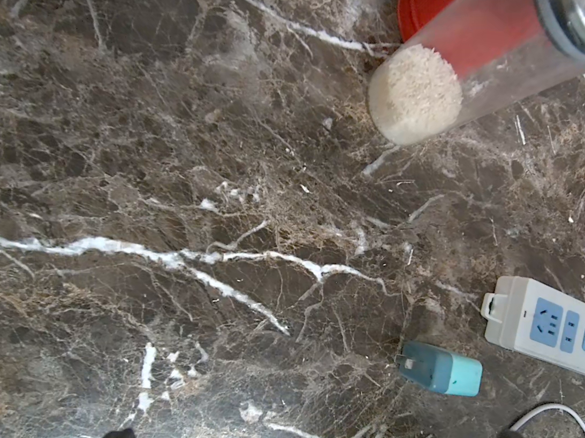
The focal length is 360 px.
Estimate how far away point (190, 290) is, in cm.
23.3
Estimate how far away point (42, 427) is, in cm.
20.4
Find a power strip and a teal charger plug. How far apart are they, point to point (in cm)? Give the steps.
Power strip: pixel (541, 322), depth ≈ 30.6 cm
Teal charger plug: pixel (438, 369), depth ≈ 25.5 cm
Offset across the image ≈ 10.8 cm
Depth offset = 30.6 - 25.5 = 5.1 cm
Distance = sqrt(offset across the image^2 + depth offset^2) = sqrt(10.8^2 + 5.1^2) = 11.9 cm
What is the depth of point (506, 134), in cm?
33.4
